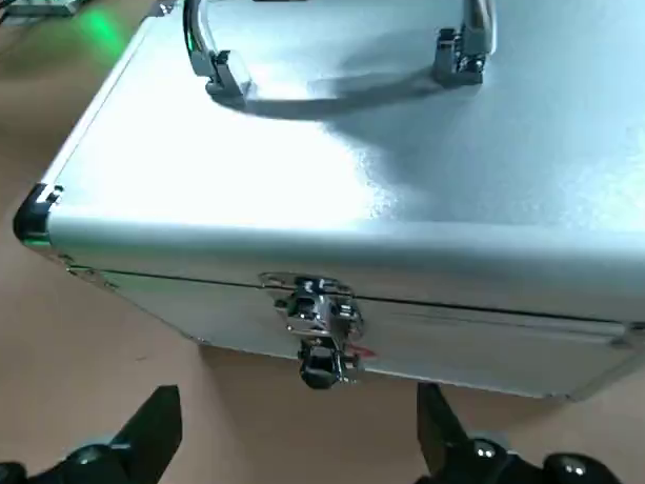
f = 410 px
What distance is the spot at [220, 129] from the camera at?
a. 9 cm b. 16 cm
Answer: b. 16 cm
Give me the range from the camera to the spot at [414, 279].
a. 12 cm b. 7 cm
Answer: a. 12 cm
distance from the spot at [59, 336] to the spot at [71, 85]?
a. 35 cm b. 98 cm c. 59 cm d. 163 cm
Answer: a. 35 cm
I'd like to know the distance between the spot at [170, 188] and the spot at [535, 230].
a. 8 cm b. 12 cm
Answer: b. 12 cm
The spot at [326, 441] closer than 15 cm to the lens?
a. Yes b. No
Answer: b. No
